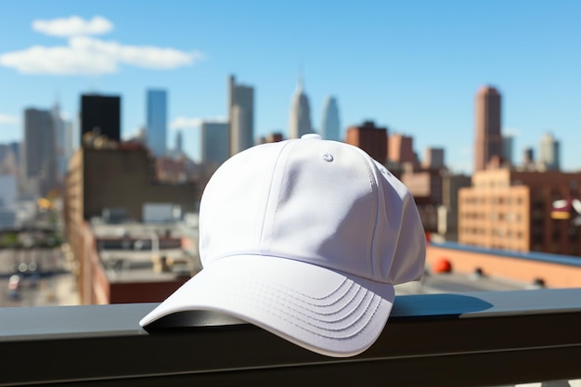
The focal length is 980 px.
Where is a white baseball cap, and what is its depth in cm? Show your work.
Pixel: (303, 243)
Edge pixels: (142, 321), (423, 232)
Size in the image = √((423 − 142)² + (321 − 232)²) = 295 px
True size ≈ 24.3 cm
Depth = focal length × true size / size in the image = 980 × 24.3 / 295 = 80.7 cm
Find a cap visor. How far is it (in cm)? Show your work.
Pixel: (290, 302)
Edge pixels: (180, 287), (388, 316)
Size in the image = √((388 − 180)² + (316 − 287)²) = 210 px
True size ≈ 17.2 cm
Depth = focal length × true size / size in the image = 980 × 17.2 / 210 = 80.3 cm
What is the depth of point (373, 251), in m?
0.808
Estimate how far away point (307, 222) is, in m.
0.808
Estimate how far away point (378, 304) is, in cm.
80.6
